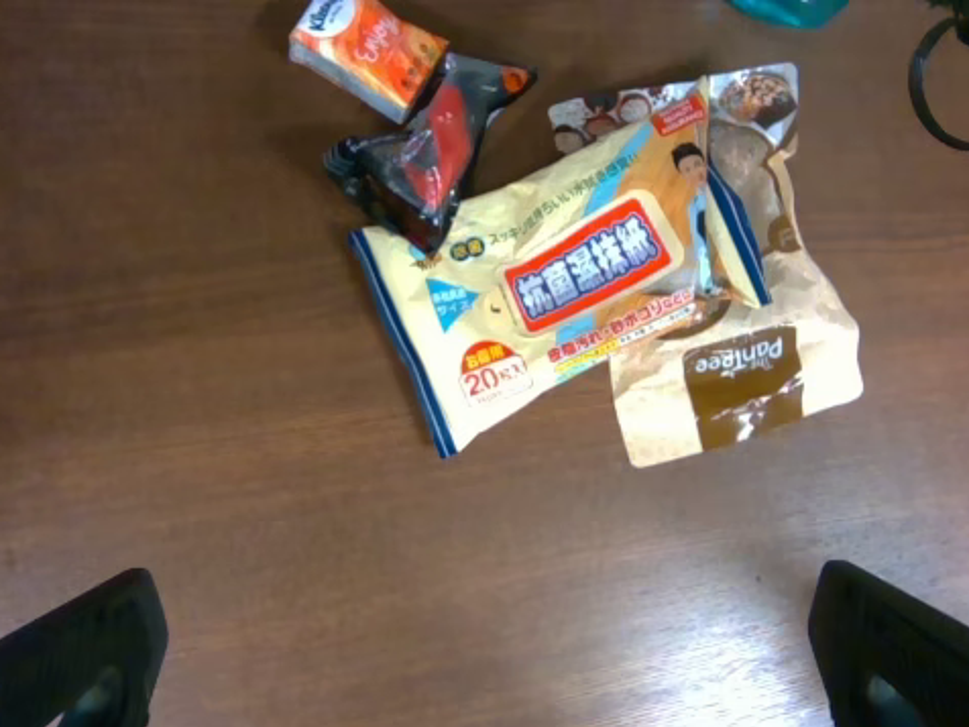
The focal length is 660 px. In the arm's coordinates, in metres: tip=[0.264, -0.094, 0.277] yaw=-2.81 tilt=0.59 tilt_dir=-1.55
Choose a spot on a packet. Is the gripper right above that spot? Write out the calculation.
Packet: pixel (556, 277)
Where the gripper would land: (386, 475)
Gap right in the image ≈ 0.086 m
Gap up in the image ≈ 0.109 m
Image right, in the arm's axes = (cos(yaw), sin(yaw)) = (cos(-2.81), sin(-2.81)) = (-0.946, -0.326)
Image up, in the arm's axes = (-sin(yaw), cos(yaw)) = (0.326, -0.946)
Move = gap right × image right + gap up × image up = 0.086 × (-0.946, -0.326) + 0.109 × (0.326, -0.946) = (-0.046, -0.131) m
Target = tip + move = (0.264, -0.094) + (-0.046, -0.131) = (0.218, -0.225) m
Length of the move = √((-0.046)² + (-0.131)²) = 0.139 m
Lined up (within 0.02 m)? 0.139 ≥ 0.02, so no
